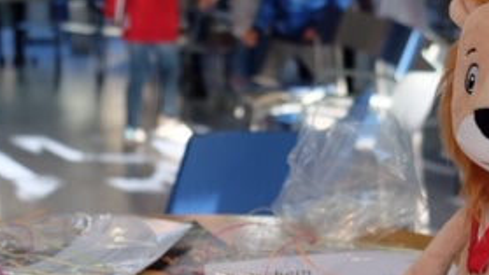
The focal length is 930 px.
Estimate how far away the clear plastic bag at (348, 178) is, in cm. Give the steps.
Edge pixels: (275, 203), (424, 202)
Physical size ~ 21.2 cm
Size in pixels = sqrt((424 - 275)**2 + (203 - 202)**2) = 149 px
Depth = focal length * physical size / size in pixels = 930 * 21.2 / 149 = 132.3 cm
